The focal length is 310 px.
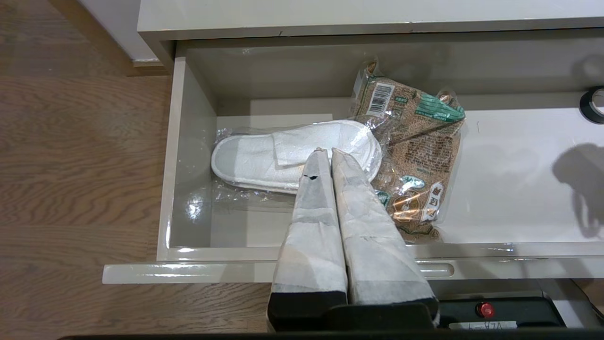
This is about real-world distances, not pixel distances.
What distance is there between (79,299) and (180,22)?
90.0 cm

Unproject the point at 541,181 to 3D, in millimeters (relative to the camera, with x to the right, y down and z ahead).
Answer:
(422, 9, 524)

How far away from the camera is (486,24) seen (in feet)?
1.21

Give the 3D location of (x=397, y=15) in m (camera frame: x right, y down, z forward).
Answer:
(0.119, -0.195, 0.368)

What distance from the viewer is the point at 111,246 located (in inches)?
36.25

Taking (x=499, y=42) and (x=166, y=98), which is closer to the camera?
(x=499, y=42)

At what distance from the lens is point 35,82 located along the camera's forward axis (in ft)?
3.52

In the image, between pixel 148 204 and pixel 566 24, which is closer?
pixel 566 24

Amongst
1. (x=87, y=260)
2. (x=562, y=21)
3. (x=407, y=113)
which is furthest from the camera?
(x=87, y=260)

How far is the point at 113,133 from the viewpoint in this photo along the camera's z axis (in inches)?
39.80

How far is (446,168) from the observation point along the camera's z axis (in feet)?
1.58

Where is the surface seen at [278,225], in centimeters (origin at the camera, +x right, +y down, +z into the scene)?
(-3.5, 8.4, 51.6)

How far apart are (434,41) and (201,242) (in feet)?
1.43

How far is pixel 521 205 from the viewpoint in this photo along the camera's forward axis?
1.691 feet

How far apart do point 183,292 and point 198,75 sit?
66.5 cm

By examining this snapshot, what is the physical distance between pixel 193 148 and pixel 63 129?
86.1cm

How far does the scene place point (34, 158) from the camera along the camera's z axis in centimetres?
100.1

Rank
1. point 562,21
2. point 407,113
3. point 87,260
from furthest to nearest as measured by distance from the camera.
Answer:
point 87,260
point 407,113
point 562,21

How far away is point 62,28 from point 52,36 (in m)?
0.05

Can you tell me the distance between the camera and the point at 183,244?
40.7 cm

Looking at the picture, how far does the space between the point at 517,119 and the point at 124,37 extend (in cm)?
102.8

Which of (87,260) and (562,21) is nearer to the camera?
(562,21)

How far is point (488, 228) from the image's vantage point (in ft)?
1.67
